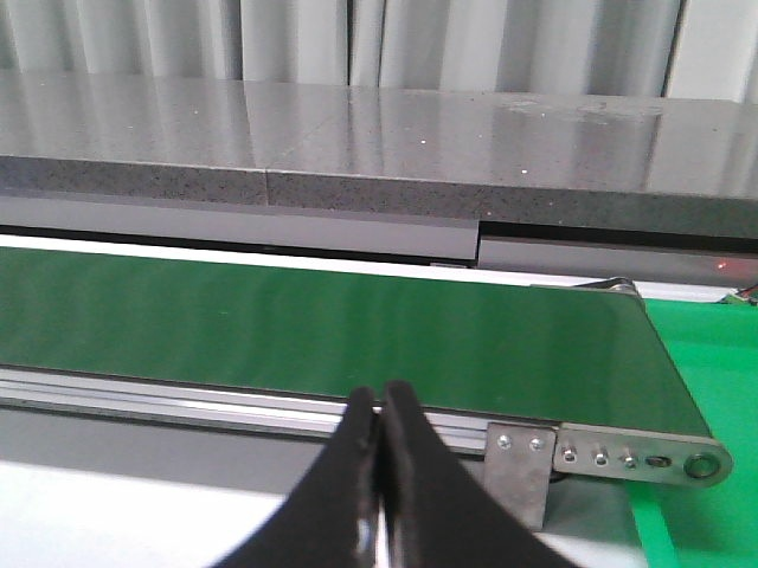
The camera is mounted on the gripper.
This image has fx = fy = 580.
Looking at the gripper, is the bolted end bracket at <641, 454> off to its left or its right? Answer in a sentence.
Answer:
To reach the bolted end bracket at <641, 454>, the hand has to go right.
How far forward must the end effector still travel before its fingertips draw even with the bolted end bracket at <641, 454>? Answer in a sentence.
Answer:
Along the gripper's pointing direction, the bolted end bracket at <641, 454> lies ahead of the fingertips by 5 inches.
